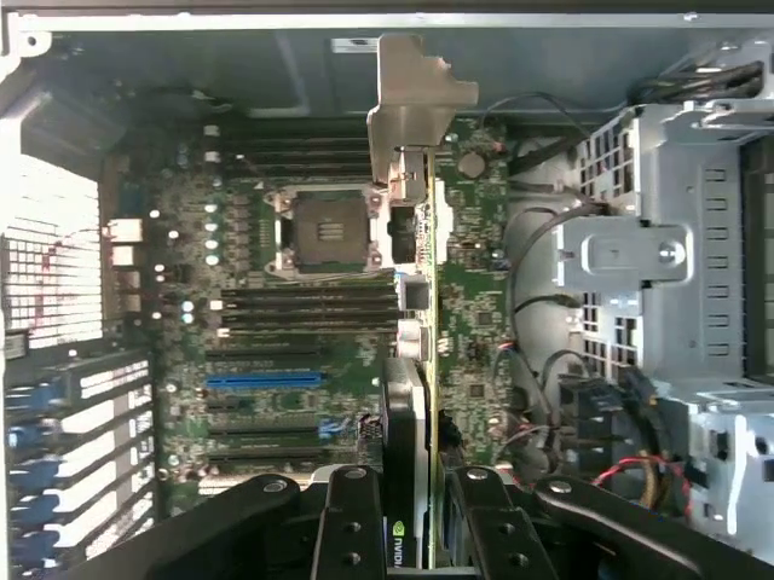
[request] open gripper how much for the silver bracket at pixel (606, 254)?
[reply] 1.9 in.
